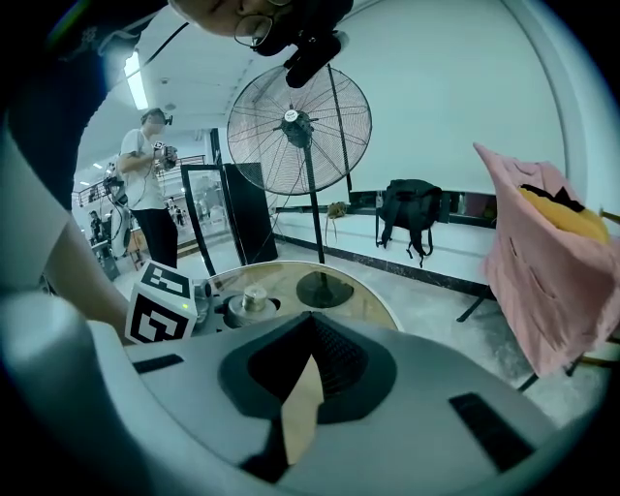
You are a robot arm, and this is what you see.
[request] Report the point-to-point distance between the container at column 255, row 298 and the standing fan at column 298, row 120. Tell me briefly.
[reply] Somewhere around 80.7 cm.
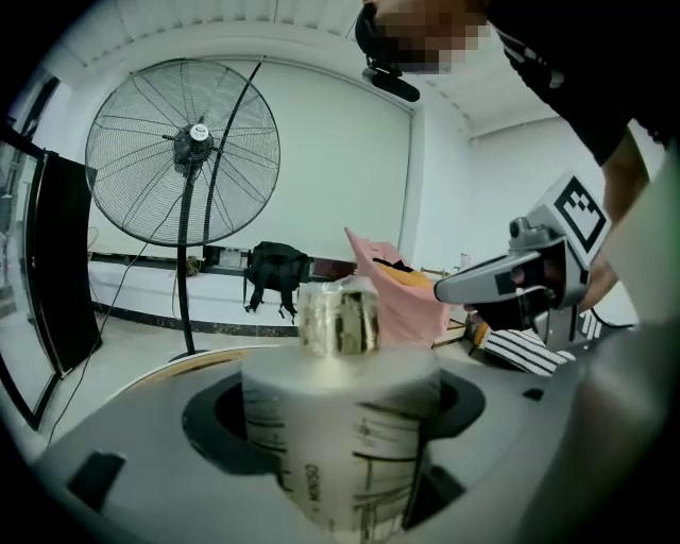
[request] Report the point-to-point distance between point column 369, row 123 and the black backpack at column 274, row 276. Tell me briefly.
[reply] Somewhere around 171.7 cm.
